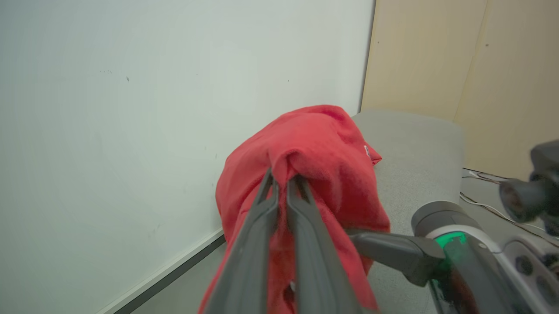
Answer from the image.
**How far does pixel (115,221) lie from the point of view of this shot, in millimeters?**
Looks like 494 millimeters.

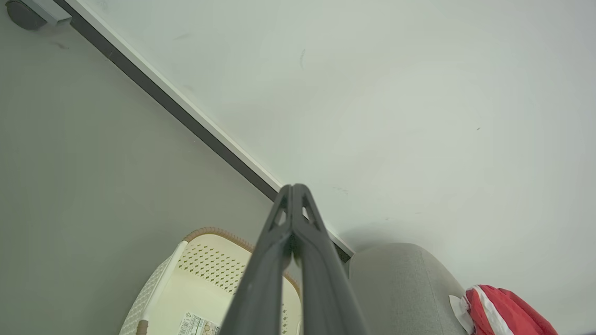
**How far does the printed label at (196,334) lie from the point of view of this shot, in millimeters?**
Looks like 448 millimeters.

